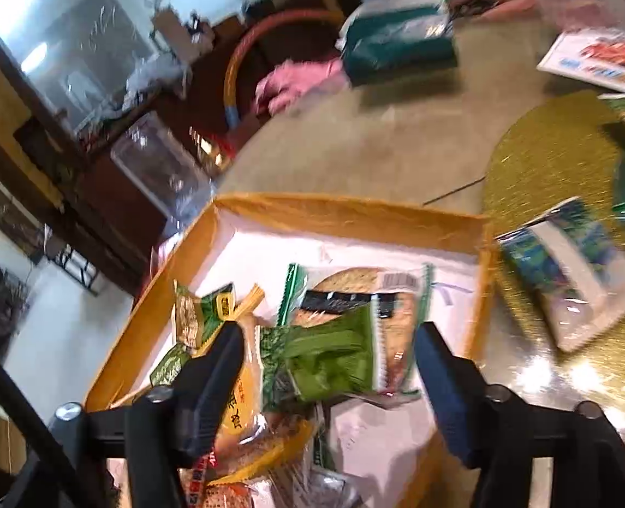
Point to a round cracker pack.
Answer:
[365,302]

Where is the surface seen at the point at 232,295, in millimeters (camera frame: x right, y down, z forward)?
(-55, 28, 224)

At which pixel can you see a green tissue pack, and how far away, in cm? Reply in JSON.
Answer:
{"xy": [398, 34], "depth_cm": 31.2}

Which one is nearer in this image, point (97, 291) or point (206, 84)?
point (206, 84)

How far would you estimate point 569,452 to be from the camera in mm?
49

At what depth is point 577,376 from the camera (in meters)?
0.125

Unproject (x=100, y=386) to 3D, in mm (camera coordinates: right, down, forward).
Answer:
(-166, 104, 210)

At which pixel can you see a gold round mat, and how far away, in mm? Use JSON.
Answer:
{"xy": [578, 154], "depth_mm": 192}

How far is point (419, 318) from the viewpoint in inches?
6.41

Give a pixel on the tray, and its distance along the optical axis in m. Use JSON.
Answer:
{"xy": [349, 209], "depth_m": 0.204}

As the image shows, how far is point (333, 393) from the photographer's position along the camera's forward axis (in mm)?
141

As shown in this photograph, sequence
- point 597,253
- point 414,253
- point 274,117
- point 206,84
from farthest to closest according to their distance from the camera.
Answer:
point 206,84 > point 274,117 > point 414,253 > point 597,253

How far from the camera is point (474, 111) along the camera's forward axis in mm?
307

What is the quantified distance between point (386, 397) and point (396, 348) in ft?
0.086

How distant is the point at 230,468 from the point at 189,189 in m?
0.345

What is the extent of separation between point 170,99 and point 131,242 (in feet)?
1.728

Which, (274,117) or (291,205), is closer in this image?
(291,205)

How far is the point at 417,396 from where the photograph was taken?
5.86 inches

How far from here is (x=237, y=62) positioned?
1.058 m

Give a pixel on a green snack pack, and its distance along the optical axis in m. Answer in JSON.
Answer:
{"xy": [327, 356], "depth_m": 0.143}

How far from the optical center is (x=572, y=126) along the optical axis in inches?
8.20
